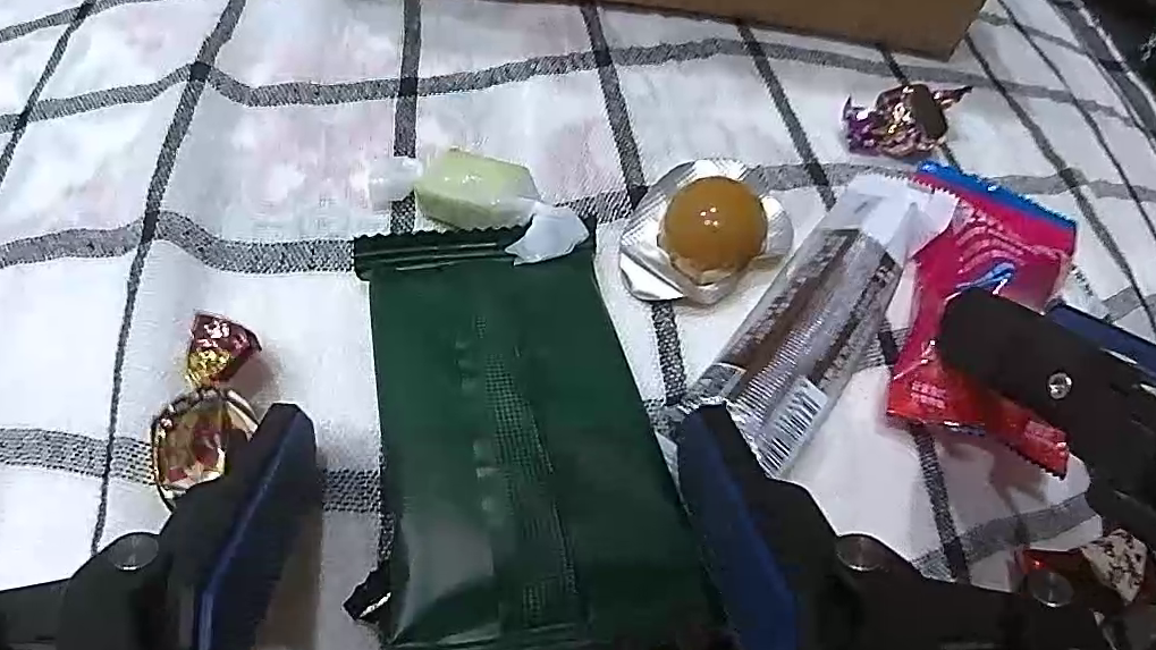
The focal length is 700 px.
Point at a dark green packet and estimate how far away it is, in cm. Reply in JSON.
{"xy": [545, 545], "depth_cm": 10.1}
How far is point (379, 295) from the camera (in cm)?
13.5
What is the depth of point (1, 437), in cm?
11.6
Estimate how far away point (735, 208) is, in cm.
15.3
